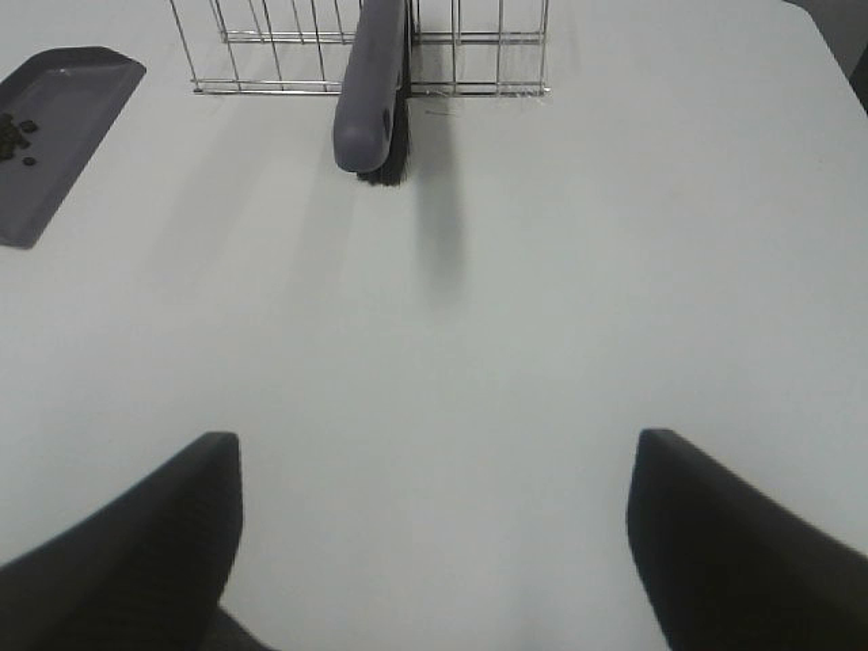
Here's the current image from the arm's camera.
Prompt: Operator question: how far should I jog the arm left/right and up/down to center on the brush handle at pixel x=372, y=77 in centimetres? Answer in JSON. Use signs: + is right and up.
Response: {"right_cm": -2.8, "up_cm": 5.4}

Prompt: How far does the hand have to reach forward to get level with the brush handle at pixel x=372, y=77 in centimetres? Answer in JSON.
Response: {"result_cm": 28.6}

